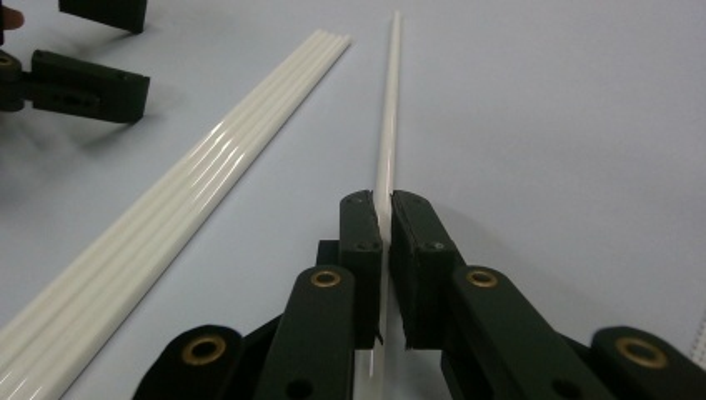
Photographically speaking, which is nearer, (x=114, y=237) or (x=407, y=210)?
(x=407, y=210)

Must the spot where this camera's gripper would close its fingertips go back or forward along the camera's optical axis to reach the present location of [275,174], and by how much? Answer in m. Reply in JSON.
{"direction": "forward", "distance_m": 0.026}

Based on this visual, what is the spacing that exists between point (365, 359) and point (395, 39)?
0.461ft

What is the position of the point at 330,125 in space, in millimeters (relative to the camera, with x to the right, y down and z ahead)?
(-9, -30, 146)

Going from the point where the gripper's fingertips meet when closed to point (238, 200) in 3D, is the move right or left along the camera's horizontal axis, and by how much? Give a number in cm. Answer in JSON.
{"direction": "left", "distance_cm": 5.1}

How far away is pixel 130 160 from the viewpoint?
0.158 m

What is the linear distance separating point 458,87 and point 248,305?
112 millimetres

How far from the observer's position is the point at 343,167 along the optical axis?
0.134 m

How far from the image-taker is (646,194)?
0.353 ft

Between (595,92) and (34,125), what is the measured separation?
0.850ft

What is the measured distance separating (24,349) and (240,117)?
0.109m

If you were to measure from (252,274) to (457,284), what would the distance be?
0.073 metres

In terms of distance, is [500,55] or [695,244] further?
[500,55]

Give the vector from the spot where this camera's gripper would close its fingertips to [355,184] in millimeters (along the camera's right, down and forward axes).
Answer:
(-8, -12, 16)

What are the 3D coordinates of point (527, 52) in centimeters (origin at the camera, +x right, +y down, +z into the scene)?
(7.2, -6.0, 14.7)

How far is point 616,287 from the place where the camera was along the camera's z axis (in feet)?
0.315

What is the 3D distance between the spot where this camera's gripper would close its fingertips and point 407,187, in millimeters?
16

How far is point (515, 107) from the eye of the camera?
13.4 cm

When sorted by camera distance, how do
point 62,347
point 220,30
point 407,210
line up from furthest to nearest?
point 220,30
point 62,347
point 407,210

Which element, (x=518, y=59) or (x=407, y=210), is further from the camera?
(x=518, y=59)

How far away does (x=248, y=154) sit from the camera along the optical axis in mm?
144

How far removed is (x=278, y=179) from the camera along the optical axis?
0.449ft

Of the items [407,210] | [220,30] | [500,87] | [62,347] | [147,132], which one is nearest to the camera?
[407,210]

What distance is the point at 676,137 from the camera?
0.115m

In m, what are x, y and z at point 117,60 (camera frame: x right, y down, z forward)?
(-0.134, -0.079, 0.205)

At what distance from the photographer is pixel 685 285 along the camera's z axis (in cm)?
9.3
